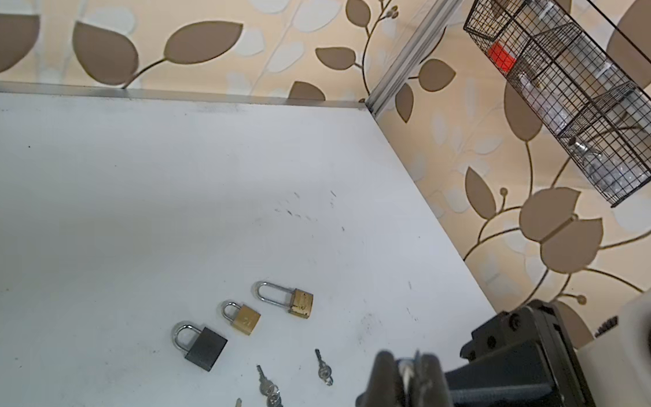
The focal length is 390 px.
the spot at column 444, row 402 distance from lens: 7.7 centimetres
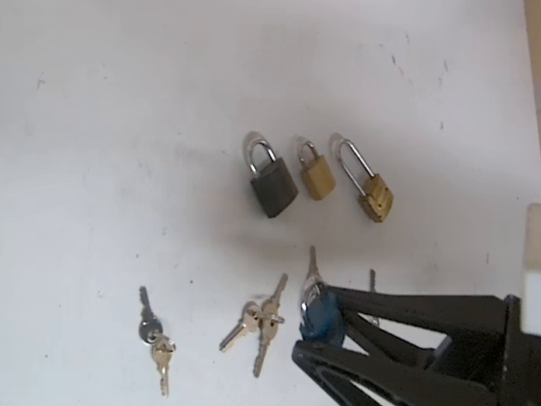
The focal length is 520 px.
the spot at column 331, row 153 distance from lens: 43.2 centimetres
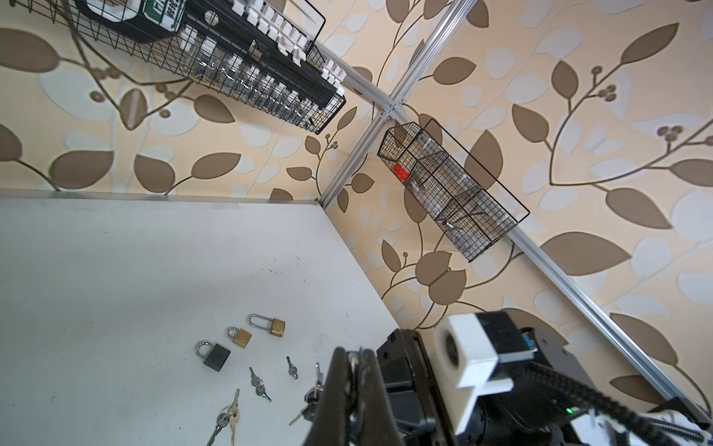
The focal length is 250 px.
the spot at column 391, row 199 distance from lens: 84.2 centimetres
